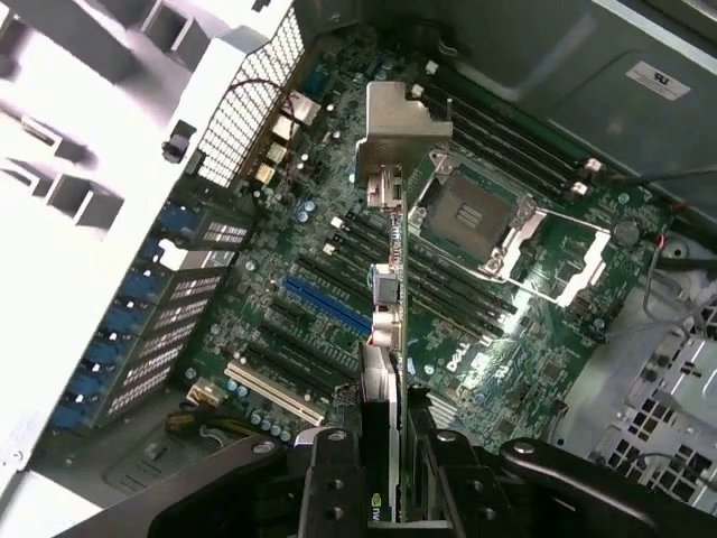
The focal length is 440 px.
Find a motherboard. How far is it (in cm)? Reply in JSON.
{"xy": [506, 327], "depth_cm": 35.0}
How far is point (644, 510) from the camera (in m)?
0.077
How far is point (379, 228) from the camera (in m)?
0.347
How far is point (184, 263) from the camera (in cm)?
25.3
